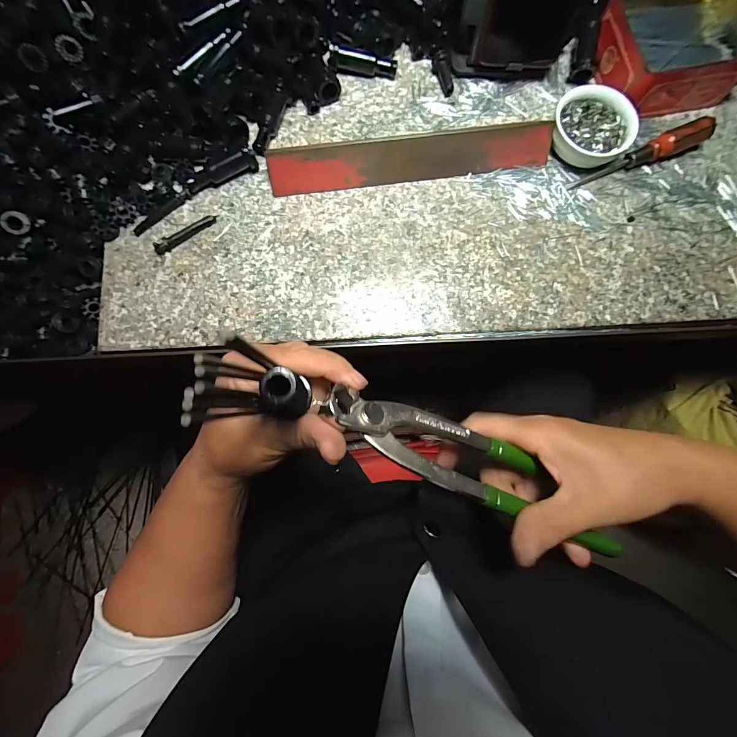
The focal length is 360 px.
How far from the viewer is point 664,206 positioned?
0.340 meters

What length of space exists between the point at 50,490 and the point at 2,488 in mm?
121

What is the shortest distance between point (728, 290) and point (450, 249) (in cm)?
25.7

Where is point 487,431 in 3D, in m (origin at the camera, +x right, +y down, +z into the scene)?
(0.075, 0.040, 0.225)

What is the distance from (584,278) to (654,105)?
0.666 ft

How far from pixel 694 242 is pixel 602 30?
22.1 centimetres

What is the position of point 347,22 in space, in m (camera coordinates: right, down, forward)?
(-0.020, -0.341, 0.351)

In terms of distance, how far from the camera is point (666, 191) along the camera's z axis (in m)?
0.343

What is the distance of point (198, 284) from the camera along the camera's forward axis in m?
0.315

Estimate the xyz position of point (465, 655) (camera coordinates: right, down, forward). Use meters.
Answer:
(0.052, 0.155, 0.192)

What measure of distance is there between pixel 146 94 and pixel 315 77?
153mm

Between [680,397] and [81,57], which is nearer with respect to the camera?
[81,57]

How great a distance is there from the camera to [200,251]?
32.0 cm

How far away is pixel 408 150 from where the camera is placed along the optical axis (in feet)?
1.048

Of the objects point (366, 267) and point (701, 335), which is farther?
point (701, 335)

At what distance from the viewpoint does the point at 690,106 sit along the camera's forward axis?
35.7 centimetres

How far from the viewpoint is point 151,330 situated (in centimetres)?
30.7

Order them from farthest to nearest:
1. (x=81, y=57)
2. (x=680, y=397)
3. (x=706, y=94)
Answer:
(x=680, y=397) > (x=706, y=94) > (x=81, y=57)

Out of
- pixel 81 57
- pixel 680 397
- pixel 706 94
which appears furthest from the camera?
pixel 680 397

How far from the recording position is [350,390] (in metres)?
0.190

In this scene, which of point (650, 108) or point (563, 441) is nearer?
point (563, 441)

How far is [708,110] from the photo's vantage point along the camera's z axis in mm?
362

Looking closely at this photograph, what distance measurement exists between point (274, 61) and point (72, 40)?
16.4 cm
